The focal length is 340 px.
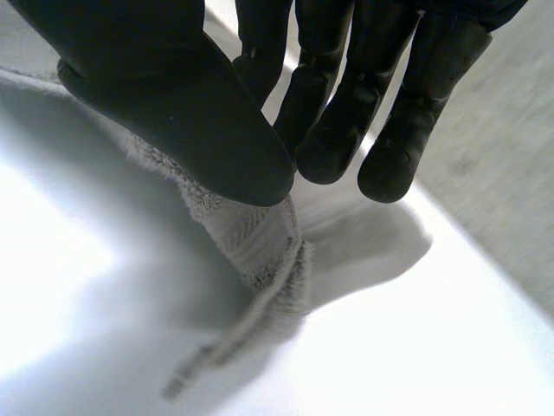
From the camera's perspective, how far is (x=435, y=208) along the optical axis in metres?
0.566

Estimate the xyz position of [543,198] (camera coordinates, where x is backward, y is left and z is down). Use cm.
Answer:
(-48.7, -38.8, -1.0)

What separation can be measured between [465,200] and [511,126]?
4.96 inches

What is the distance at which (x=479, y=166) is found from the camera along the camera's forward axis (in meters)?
0.531

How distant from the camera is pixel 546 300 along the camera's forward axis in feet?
1.640

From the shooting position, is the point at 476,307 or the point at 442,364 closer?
the point at 442,364

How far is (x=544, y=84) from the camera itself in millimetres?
468

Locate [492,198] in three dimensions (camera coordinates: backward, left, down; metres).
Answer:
(-0.526, -0.340, -0.010)

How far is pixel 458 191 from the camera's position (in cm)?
55.4

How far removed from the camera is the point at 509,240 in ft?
1.705

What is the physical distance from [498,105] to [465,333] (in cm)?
33.6

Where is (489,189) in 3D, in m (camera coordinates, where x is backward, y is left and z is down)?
(-0.527, -0.336, -0.025)

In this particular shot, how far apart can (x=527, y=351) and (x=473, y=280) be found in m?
0.101

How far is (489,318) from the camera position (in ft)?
1.434

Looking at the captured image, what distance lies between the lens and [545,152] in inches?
18.81

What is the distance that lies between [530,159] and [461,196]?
0.104 metres

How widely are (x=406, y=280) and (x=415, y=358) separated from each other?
0.092 m

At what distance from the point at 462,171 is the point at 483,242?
11.8cm

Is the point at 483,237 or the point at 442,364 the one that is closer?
the point at 442,364

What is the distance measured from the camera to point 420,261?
1.450 ft

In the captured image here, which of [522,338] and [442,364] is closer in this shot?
[442,364]
